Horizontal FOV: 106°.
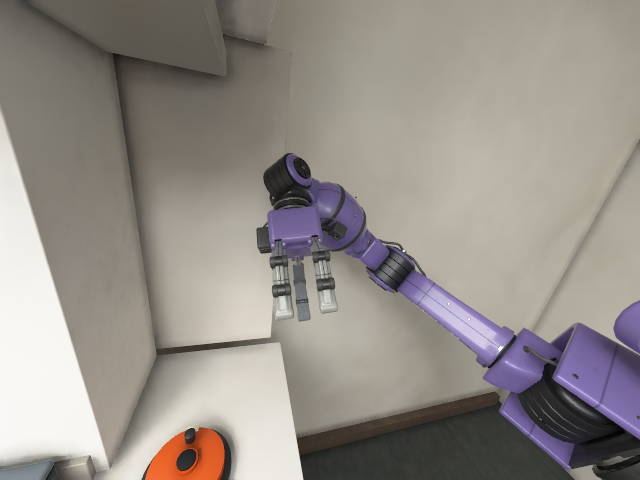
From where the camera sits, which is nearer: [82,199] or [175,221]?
[82,199]

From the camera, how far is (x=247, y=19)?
14.55 inches

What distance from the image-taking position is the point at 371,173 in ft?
2.65

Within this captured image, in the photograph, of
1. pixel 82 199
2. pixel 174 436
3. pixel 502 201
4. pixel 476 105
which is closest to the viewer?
pixel 82 199

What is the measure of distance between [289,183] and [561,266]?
1.69 m

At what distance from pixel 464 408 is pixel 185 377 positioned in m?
1.75

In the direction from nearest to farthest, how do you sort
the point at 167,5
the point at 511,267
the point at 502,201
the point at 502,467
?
1. the point at 167,5
2. the point at 502,201
3. the point at 511,267
4. the point at 502,467

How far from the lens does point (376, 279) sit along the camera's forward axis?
22.18 inches

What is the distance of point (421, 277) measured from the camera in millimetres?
533

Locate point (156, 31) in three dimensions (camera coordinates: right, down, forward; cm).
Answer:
(-18.6, -23.8, 27.4)

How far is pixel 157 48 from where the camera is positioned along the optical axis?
33.4cm

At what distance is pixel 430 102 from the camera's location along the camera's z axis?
0.77 meters

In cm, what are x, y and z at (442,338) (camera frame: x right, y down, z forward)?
(65.2, 52.4, 127.7)

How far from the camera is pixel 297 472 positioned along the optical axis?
45.3cm

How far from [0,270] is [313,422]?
4.512 ft

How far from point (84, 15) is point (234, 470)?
2.290 feet

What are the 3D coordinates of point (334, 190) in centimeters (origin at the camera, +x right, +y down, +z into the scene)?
(2.7, -9.3, 45.1)

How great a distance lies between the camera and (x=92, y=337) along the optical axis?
1.194ft

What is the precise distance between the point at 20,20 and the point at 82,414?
50.5cm

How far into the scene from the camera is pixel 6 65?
226 mm

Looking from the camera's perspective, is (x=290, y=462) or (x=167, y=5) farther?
(x=290, y=462)

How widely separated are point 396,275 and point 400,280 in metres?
0.02

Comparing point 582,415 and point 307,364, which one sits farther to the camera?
point 307,364
